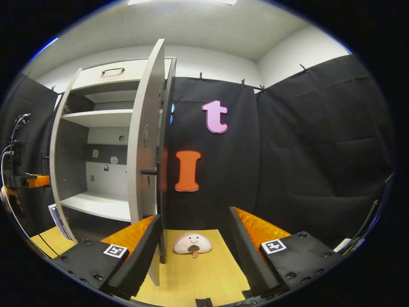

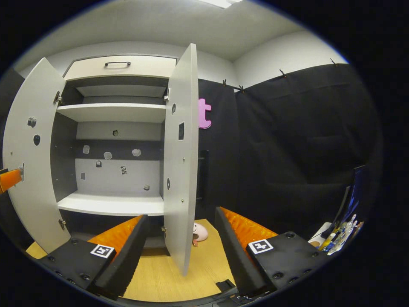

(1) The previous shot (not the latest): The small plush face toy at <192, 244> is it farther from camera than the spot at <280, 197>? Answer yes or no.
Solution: no
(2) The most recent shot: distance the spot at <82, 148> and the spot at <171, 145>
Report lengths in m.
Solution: 0.629 m
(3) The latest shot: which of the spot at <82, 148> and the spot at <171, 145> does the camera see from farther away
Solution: the spot at <82, 148>
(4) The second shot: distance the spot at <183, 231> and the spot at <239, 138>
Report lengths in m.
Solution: 1.172 m
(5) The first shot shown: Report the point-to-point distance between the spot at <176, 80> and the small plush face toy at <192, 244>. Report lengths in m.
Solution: 1.366 m
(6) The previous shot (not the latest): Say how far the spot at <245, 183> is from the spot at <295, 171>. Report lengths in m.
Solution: 0.432 m
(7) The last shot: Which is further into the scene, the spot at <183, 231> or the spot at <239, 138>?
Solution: the spot at <239, 138>
